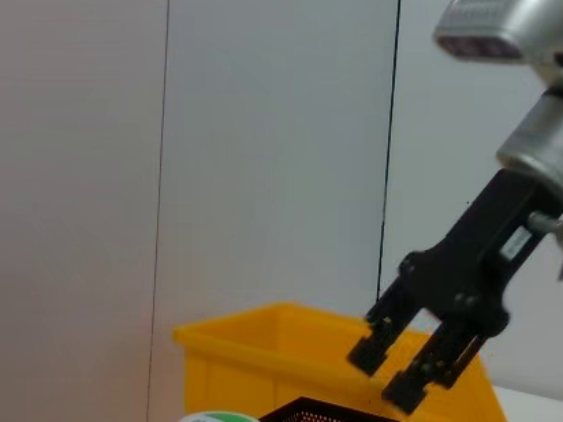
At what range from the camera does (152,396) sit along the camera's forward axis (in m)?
0.68

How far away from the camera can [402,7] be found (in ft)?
3.26

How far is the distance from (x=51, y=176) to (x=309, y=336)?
0.850 feet

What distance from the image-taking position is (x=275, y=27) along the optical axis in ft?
2.55

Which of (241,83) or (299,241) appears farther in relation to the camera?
(299,241)

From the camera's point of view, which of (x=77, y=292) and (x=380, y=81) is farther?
(x=380, y=81)

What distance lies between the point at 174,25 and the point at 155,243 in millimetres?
174

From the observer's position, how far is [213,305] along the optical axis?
740mm

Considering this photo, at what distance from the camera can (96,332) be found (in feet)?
2.03

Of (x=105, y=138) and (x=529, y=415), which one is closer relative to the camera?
(x=105, y=138)

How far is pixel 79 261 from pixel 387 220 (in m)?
0.50

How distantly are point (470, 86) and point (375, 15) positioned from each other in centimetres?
13.8

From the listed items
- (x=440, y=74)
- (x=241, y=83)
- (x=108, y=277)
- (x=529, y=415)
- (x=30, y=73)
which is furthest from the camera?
(x=440, y=74)

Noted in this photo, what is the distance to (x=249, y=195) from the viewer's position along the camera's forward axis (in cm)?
76.8

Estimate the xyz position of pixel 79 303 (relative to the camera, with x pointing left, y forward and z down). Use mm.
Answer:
(144, 601, 67)

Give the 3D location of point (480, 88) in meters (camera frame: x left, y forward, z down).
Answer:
(-0.228, 0.954, -0.142)

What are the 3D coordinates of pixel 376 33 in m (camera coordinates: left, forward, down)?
(-0.109, 0.953, -0.205)

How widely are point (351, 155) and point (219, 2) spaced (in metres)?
0.29

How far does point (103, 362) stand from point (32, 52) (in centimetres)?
23.6

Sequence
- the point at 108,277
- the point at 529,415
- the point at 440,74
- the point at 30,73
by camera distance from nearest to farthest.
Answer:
the point at 30,73
the point at 108,277
the point at 529,415
the point at 440,74

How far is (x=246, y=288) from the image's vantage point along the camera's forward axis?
0.78m

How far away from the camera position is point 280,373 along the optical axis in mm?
571

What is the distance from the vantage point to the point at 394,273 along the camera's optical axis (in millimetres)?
1016
